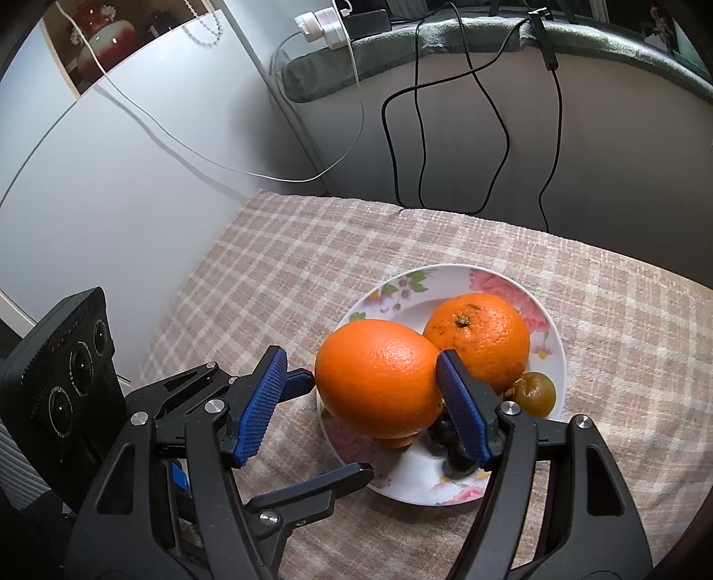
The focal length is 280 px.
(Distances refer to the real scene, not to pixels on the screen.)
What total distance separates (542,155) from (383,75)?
242 millimetres

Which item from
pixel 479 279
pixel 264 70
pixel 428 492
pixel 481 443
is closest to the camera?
pixel 481 443

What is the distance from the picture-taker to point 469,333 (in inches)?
5.59

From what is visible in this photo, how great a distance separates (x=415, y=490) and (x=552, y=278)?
0.198 meters

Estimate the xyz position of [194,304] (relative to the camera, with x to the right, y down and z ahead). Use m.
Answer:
(-0.247, 0.032, 0.361)

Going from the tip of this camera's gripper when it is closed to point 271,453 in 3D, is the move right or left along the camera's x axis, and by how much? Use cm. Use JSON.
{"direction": "left", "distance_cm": 7.7}

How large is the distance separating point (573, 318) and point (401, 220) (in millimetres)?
206

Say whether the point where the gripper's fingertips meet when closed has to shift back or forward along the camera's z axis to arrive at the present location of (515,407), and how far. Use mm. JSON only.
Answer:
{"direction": "back", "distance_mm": 60}

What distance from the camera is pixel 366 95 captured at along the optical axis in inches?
13.69

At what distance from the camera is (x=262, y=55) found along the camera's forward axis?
0.363 meters

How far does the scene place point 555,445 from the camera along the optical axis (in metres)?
0.054

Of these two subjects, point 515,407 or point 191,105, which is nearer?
point 515,407

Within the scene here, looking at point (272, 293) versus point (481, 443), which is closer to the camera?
point (481, 443)

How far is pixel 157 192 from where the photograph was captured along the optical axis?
1.106ft

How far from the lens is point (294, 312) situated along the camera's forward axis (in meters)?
0.280

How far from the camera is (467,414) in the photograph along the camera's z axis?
0.248 feet

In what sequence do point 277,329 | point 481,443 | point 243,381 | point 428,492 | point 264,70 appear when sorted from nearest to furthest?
point 481,443 < point 243,381 < point 428,492 < point 277,329 < point 264,70

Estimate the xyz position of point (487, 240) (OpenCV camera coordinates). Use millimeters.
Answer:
(125, -42, 244)

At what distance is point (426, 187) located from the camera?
433 millimetres

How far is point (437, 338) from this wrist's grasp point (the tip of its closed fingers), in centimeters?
5.1

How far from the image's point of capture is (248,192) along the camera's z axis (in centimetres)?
46.8

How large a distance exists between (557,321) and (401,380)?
157mm

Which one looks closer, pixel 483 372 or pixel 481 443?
pixel 481 443

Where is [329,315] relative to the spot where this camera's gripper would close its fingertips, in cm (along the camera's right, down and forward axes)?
(-2.9, -0.5, 13.3)

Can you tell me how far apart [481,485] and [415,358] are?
0.315 ft

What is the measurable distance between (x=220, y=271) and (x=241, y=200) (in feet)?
0.522

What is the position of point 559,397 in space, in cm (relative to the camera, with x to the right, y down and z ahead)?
(12.2, 6.9, 12.3)
